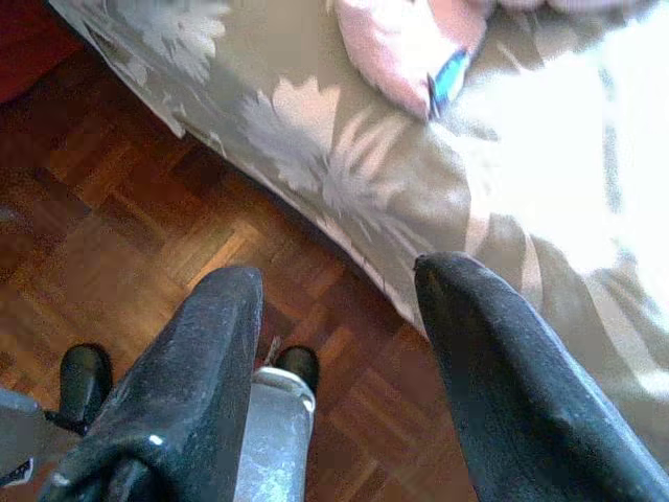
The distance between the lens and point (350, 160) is twelve inches.
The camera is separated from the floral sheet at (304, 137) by twelve inches.
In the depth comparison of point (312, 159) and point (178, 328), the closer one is point (178, 328).
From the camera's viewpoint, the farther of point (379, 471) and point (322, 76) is point (379, 471).
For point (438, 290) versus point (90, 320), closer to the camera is point (438, 290).
